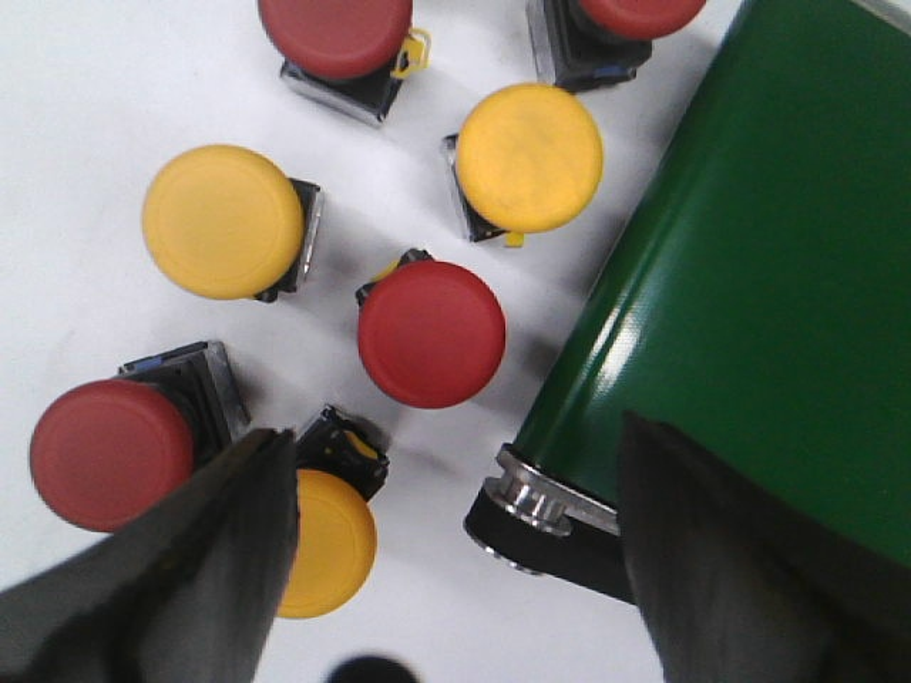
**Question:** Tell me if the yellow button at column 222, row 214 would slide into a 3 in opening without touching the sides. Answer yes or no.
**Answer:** Yes.

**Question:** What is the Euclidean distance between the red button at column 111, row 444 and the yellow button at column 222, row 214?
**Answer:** Approx. 2.5 in.

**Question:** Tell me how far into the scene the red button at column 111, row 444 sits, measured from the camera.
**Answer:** Approx. 6.8 in.

